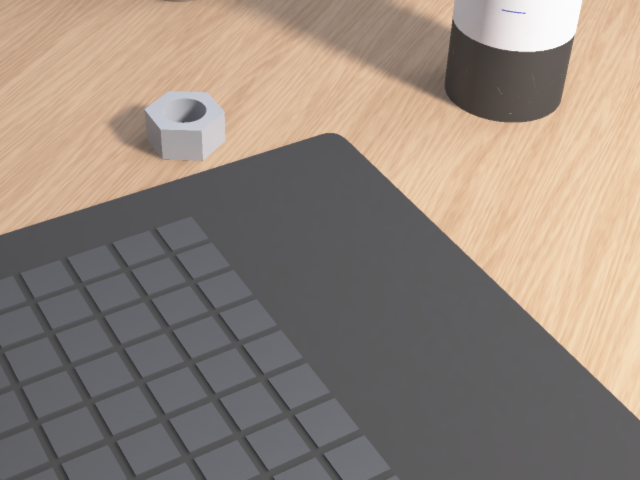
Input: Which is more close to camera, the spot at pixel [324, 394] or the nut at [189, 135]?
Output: spot at pixel [324, 394]
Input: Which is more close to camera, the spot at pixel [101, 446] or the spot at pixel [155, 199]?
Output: spot at pixel [101, 446]
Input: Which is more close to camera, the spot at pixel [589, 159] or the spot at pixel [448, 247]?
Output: spot at pixel [448, 247]
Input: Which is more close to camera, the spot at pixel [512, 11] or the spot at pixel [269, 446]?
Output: spot at pixel [269, 446]
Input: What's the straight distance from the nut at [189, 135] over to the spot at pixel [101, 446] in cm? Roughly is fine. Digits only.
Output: 18
